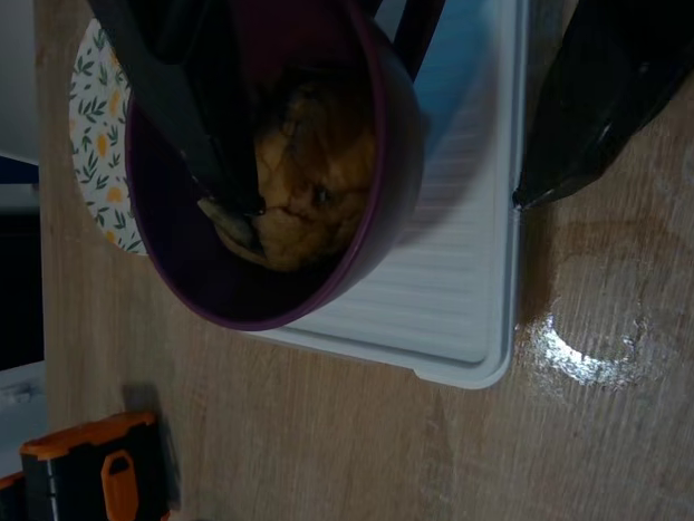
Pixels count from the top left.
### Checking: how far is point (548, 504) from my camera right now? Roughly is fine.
18 centimeters

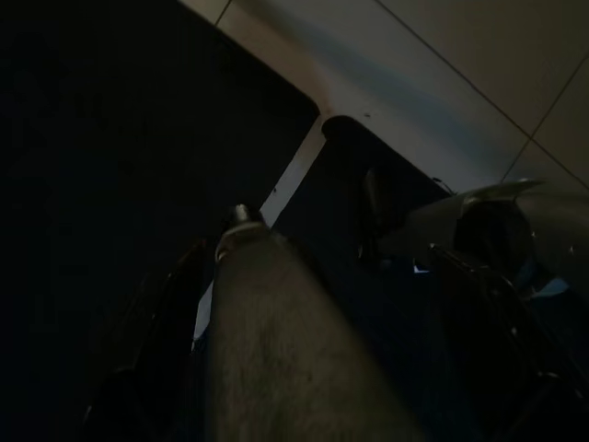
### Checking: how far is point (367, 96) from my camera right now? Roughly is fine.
56 centimeters

